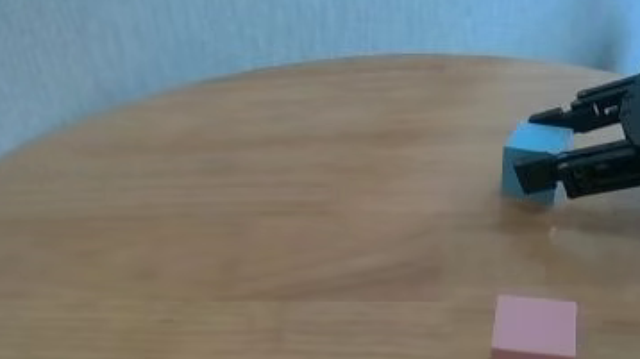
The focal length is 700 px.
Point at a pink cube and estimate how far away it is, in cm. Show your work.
Location: (533, 340)
Edge pixels: (493, 348), (575, 355)
Size in the image = sqrt((575 - 493)^2 + (355 - 348)^2) = 82 px
Real size: about 2.9 cm
Distance = focal length * real size / size in the image = 700 * 2.9 / 82 = 24.8 cm
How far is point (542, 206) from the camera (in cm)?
37.8
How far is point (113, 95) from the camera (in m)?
0.571
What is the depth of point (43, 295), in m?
0.368
